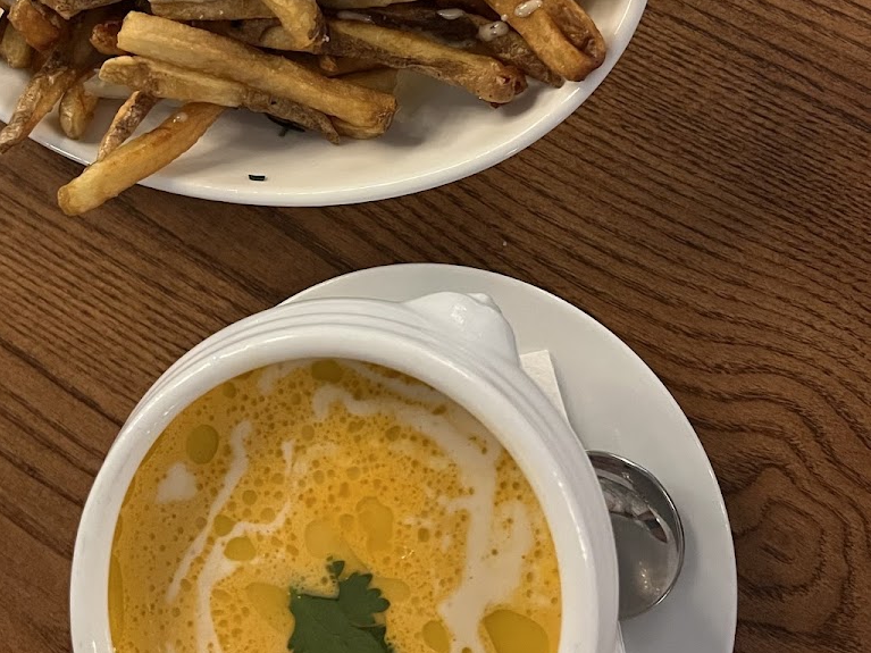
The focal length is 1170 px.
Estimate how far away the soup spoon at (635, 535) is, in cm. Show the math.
Edges: (606, 452), (637, 617)
Actual size parallel to the image plane ≈ 4.7 cm
Apparent size = √((637 − 606)² + (617 − 452)²) = 168 px
Distance = focal length × actual size ÷ apparent size = 1170 × 4.7 ÷ 168 = 32.7 cm
